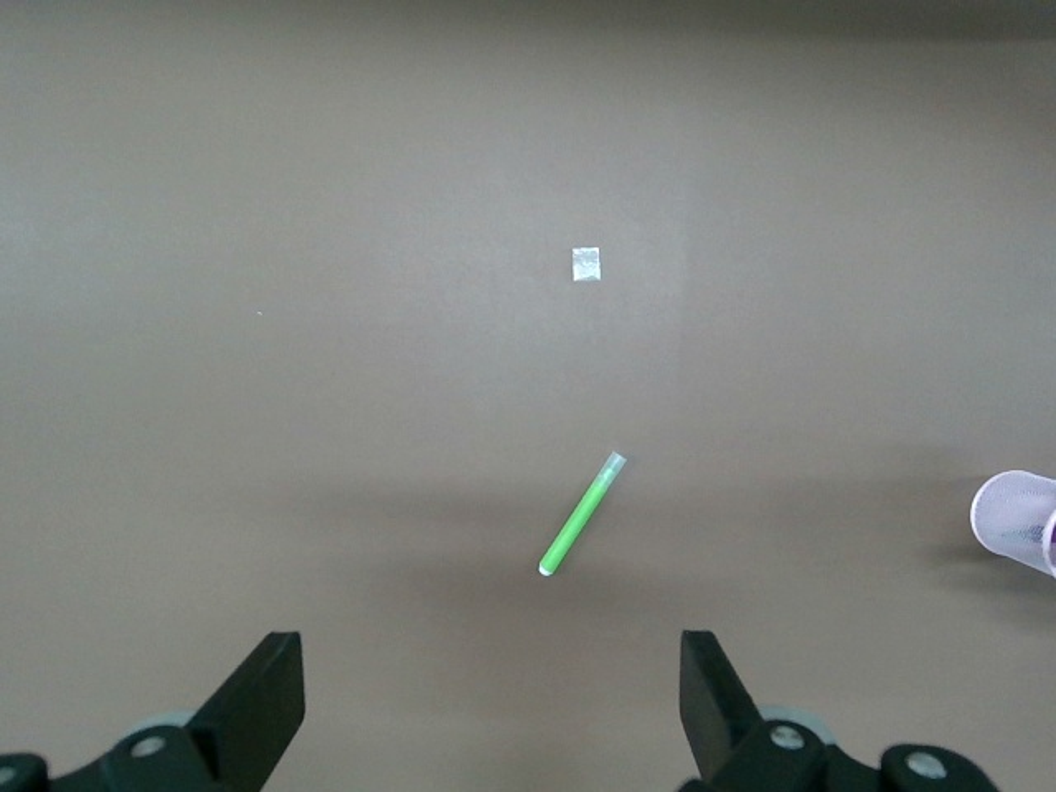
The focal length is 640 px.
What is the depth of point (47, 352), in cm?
59.2
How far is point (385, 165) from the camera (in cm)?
57.5
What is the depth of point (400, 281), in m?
0.584
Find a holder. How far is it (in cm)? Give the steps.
Location: (1018, 517)
Opposite edges: (1013, 471), (1013, 560)
Apparent span = 560 - 471 = 89 px
Actual span: about 8.1 cm
Distance = focal length * actual span / apparent span = 640 * 8.1 / 89 = 58.2 cm
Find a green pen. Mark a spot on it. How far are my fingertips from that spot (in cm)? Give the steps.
Where the fingertips would meet: pixel (493, 645), depth: about 16.4 cm
Green pen: pixel (583, 513), depth: about 58.6 cm
Ahead = object depth - fingertip depth = 58.6 - 16.4 = 42.2 cm
Right of the fingertips: about 5.6 cm
Down from the fingertips: about 3.9 cm
Straight-line distance = sqrt(ahead^2 + right^2 + down^2) = sqrt(42.2^2 + 5.6^2 + 3.9^2) = 42.7 cm
